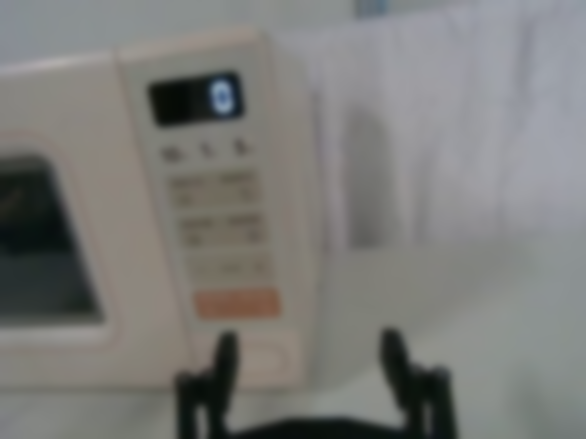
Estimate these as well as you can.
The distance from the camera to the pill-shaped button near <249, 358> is 25.4 centimetres.
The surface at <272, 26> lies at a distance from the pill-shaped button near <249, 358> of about 59.3 centimetres.
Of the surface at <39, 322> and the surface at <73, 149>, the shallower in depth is the surface at <73, 149>.
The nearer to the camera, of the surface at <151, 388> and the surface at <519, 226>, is the surface at <151, 388>.
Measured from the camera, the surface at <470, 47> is 47.9 centimetres away.
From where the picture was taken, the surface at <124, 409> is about 27.8 centimetres away.
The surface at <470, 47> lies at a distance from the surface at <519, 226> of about 27.3 centimetres.
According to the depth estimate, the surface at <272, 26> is 64.2 centimetres from the camera.
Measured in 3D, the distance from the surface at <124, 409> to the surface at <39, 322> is 9.4 centimetres.
